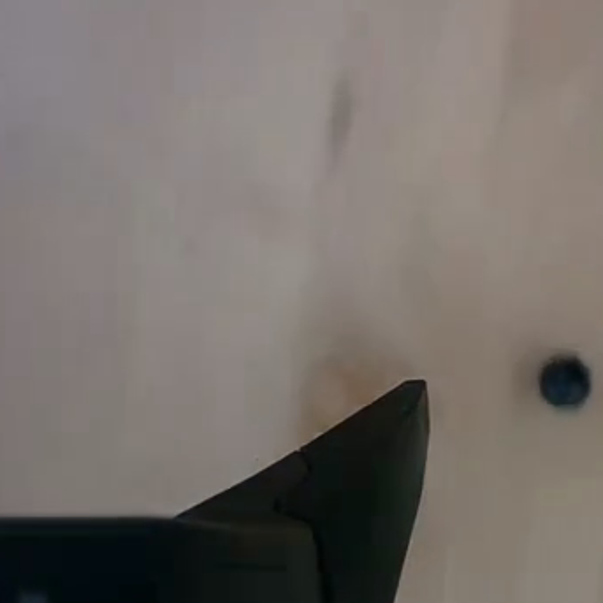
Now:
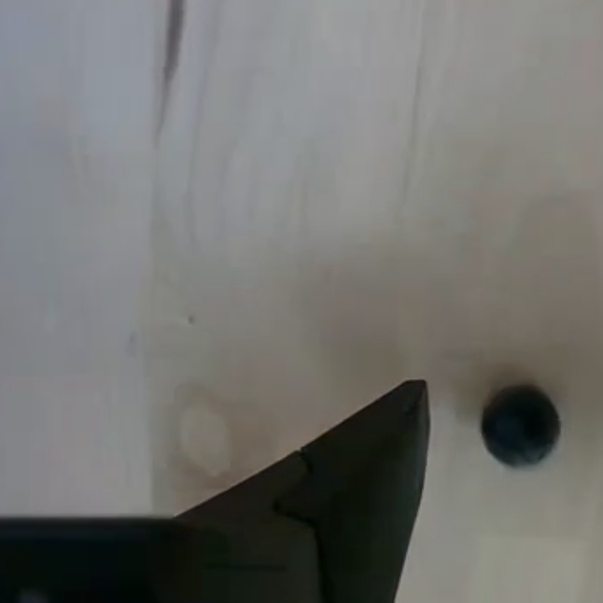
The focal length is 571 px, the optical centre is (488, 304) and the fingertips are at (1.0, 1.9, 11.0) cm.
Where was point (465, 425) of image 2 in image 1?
[524, 378]
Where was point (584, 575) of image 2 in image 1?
out of view
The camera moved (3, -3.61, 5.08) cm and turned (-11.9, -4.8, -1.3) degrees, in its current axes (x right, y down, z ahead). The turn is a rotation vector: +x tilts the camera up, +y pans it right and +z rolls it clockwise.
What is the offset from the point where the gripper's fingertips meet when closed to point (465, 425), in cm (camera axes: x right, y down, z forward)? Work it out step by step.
Same point in image 1: (524, 378)
Lens distortion: small
Without the rotation = (524, 378) rotated by (11.9, 4.8, 1.3) degrees = (572, 260)
Parallax in y = 260 - 425 = -165 px
Pixels from centre = 260 - 304 = -44 px
Depth = (focal length · move down - pixels from centre · move ahead) / parallax = (571 · (-3.61) - (-44) · 5.08) / (-165) = (-2061.31 - (-223.52)) / (-165) = -1837.79 / (-165) = 11.1 cm
Right of the camera = (x - centre x) · depth / focal length = (465 - 488) · 11.1 / 571 = -0.4 cm
Down from the camera = (y - centre y) · depth / focal length = (425 - 304) · 11.1 / 571 = 2.4 cm
From the fingertips = (right, down, depth) - fingertips = (-0.4, 2.4, 11.1) - (1.0, 1.9, 11.0) = (-1.4, 0.5, 0.1) cm
Between the fingers? yes
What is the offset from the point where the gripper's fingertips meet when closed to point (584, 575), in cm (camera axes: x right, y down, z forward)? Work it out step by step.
Same point in image 1: out of view, so can't triangulate
Estimated depth ≈ 12.8 cm
Right of the camera = (x - centre x) · depth / focal length = (584 - 488) · 12.8 / 571 = 2.2 cm
Down from the camera = (y - centre y) · depth / focal length = (575 - 304) · 12.8 / 571 = 6.1 cm
From the fingertips = (right, down, depth) - fingertips = (2.2, 6.1, 12.8) - (1.0, 1.9, 11.0) = (1.2, 4.2, 1.8) cm
Between the fingers? no
